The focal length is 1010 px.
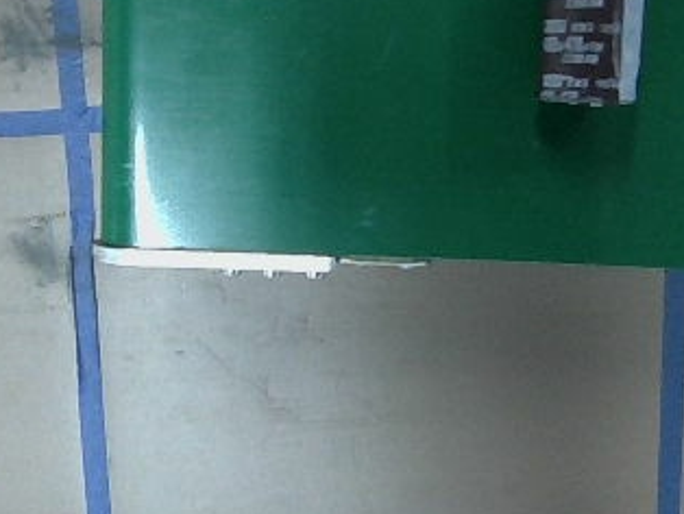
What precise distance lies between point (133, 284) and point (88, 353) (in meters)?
0.036

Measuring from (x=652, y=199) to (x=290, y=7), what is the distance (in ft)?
0.442

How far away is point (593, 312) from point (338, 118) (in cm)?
15.2

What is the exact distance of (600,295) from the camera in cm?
41.7

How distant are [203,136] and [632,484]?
0.786ft

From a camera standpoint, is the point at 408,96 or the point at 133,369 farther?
the point at 133,369

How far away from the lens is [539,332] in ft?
1.375

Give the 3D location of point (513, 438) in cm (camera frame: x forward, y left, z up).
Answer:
(42.8, -7.1, -7.6)

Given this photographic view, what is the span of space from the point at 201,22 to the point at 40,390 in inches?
7.14

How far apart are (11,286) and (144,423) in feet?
0.260

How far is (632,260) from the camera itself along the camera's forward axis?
0.340 m

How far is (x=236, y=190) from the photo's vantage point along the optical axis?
1.090ft

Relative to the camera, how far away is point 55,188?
40.0 centimetres

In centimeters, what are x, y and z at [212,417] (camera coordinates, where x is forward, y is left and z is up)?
(42.2, 5.4, -6.7)

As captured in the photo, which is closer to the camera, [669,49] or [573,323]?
[669,49]

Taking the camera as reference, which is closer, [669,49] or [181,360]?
[669,49]

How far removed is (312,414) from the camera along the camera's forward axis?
0.423m

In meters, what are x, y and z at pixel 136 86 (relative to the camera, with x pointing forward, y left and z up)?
(0.325, 0.067, 0.056)

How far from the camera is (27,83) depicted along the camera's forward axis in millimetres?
391

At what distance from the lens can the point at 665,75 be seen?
1.088 feet

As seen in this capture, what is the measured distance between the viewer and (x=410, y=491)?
43.2cm
